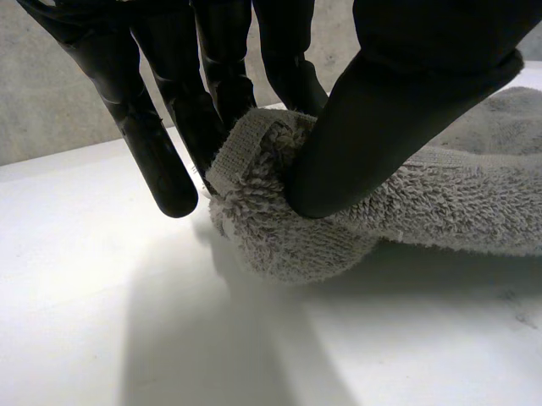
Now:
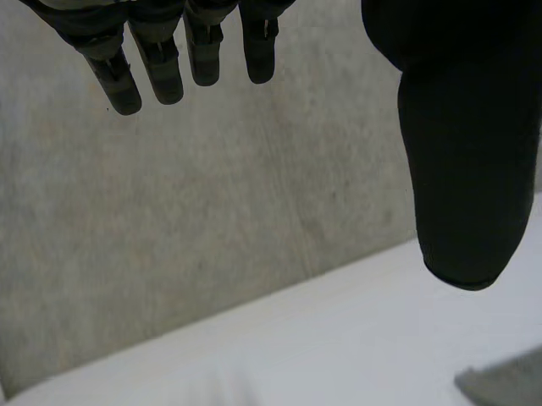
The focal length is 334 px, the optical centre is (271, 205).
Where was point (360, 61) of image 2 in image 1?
out of view
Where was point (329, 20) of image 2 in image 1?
out of view
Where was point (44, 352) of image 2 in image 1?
out of view
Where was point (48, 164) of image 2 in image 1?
out of view
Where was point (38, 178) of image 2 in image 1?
out of view
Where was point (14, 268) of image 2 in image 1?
out of view
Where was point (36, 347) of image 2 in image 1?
out of view
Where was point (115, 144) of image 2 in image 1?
out of view
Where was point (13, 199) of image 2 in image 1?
out of view
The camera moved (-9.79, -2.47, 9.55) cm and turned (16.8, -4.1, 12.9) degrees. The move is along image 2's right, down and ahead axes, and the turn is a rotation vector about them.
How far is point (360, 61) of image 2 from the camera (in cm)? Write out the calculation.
Match in image 1: out of view, so can't triangulate
Depth by eye ~ 70.7 cm
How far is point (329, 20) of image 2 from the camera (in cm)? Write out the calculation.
Match in image 1: out of view, so can't triangulate
Depth by eye ~ 68.1 cm
